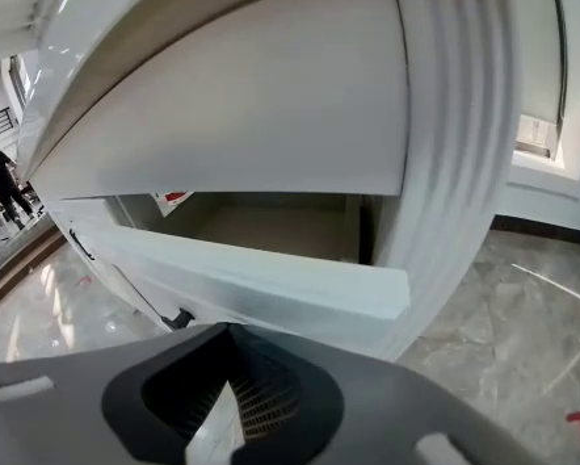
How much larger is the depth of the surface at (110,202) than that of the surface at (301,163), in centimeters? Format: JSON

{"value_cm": 9.5}

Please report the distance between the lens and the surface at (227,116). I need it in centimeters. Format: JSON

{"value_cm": 8.5}

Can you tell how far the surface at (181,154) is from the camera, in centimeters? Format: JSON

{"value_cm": 10.6}

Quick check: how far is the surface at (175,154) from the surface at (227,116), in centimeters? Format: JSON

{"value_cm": 4.9}

